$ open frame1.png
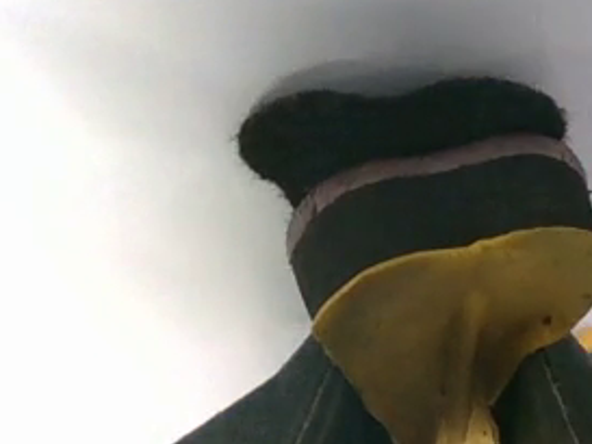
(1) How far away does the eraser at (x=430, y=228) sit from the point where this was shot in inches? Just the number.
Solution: 5.0
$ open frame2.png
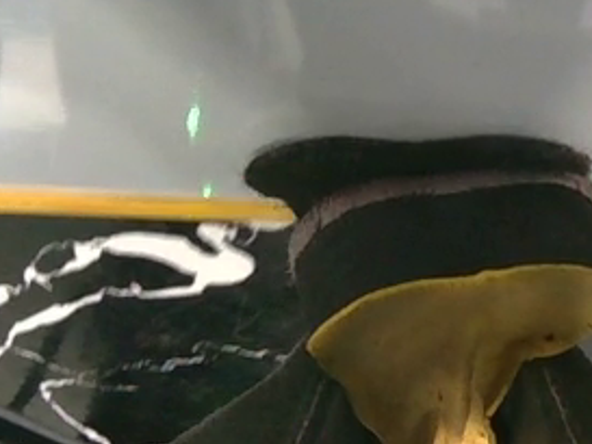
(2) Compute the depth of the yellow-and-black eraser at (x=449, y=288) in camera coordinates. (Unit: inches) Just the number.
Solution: 4.2
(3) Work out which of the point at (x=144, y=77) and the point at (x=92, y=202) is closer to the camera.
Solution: point at (x=144, y=77)
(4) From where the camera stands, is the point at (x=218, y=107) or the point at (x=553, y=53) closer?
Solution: point at (x=553, y=53)
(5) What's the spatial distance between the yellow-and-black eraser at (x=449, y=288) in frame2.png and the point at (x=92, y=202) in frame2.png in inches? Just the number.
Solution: 2.8
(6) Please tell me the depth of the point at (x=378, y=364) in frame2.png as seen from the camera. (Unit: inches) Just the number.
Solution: 4.4
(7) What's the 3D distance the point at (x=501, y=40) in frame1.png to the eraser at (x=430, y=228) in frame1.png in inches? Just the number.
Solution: 1.4
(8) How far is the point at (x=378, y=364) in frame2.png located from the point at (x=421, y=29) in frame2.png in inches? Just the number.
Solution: 1.6
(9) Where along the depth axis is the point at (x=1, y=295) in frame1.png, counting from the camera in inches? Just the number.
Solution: 8.2
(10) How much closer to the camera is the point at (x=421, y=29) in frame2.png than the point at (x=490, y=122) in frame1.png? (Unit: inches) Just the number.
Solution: 1.5
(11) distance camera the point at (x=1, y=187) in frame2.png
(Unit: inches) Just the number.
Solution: 6.2
